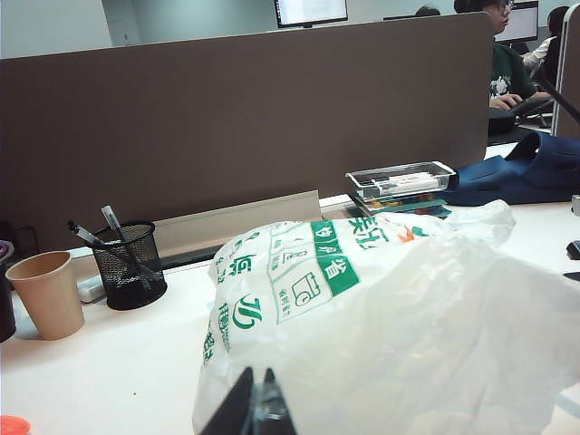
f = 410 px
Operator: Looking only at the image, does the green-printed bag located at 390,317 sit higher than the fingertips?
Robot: yes
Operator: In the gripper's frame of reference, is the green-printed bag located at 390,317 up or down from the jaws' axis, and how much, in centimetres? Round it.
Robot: 11 cm down
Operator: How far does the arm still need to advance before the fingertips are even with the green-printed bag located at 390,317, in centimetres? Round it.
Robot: 14 cm
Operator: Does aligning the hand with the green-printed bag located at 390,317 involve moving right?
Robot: yes
